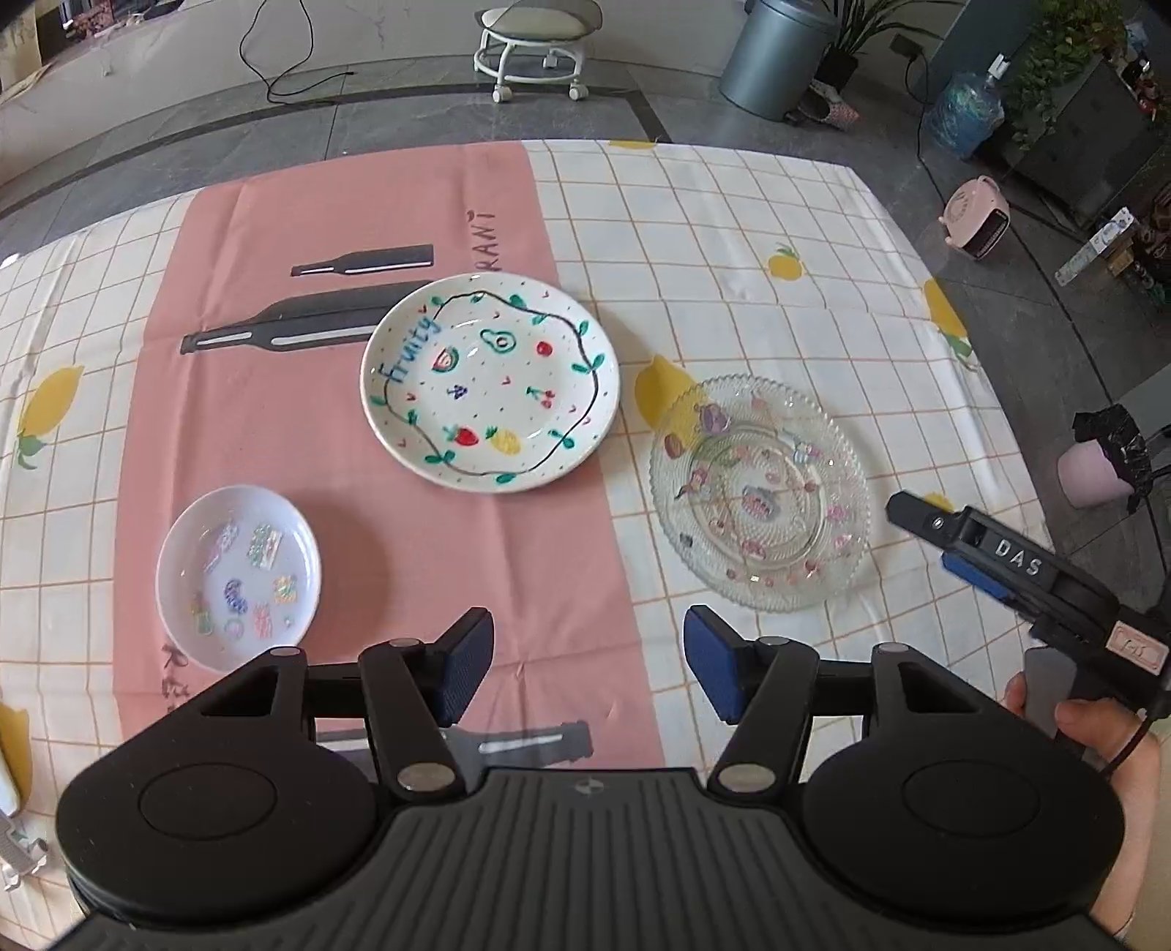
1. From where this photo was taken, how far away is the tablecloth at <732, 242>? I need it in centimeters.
Approximately 40.1 centimeters.
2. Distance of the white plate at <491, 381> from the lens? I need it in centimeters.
Roughly 30.2 centimeters from the viewpoint.
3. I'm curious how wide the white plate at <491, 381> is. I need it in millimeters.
Just about 147 millimeters.
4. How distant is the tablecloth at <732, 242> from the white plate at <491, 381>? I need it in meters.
The distance is about 0.242 meters.
